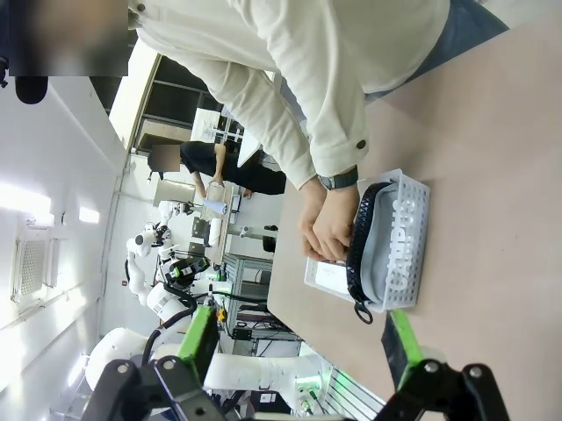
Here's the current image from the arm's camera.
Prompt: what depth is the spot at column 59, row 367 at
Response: The spot at column 59, row 367 appears at a camera distance of 368.4 centimeters.

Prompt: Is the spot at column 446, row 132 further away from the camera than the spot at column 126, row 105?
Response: No.

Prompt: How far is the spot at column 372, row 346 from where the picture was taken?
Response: Looking through the camera, the spot at column 372, row 346 is about 63.9 centimeters away.

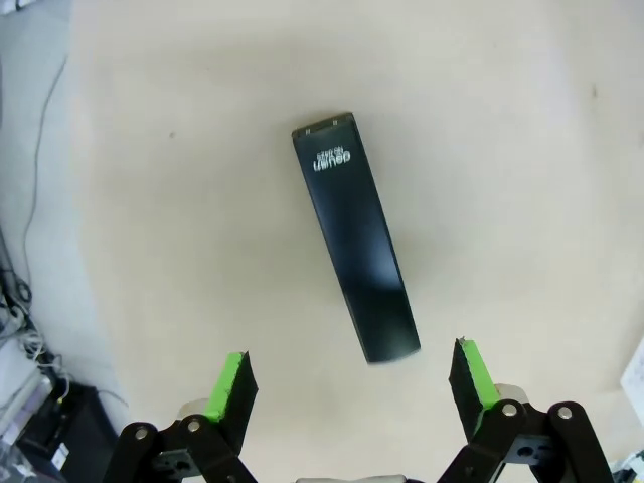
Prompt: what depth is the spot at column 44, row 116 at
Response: The spot at column 44, row 116 appears at a camera distance of 91.8 centimeters.

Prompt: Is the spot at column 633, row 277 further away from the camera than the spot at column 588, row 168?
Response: Yes.

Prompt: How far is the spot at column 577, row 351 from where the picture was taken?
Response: Looking through the camera, the spot at column 577, row 351 is about 25.7 centimeters away.

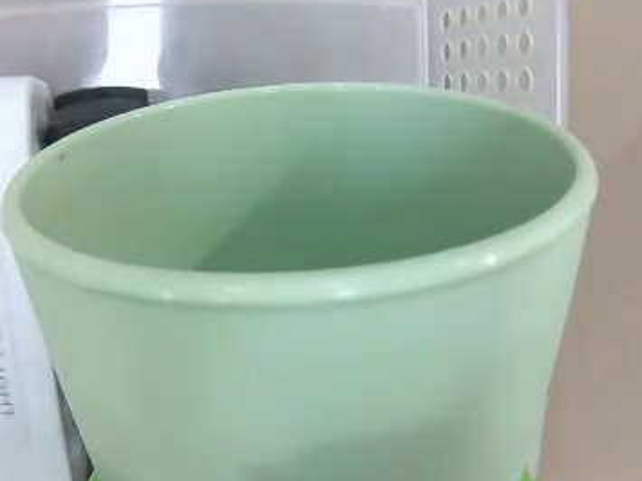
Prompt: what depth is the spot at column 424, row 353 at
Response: The spot at column 424, row 353 appears at a camera distance of 6.2 centimeters.

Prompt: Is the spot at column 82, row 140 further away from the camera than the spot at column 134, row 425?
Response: Yes.

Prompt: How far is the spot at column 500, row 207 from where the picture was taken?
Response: Looking through the camera, the spot at column 500, row 207 is about 10.3 centimeters away.

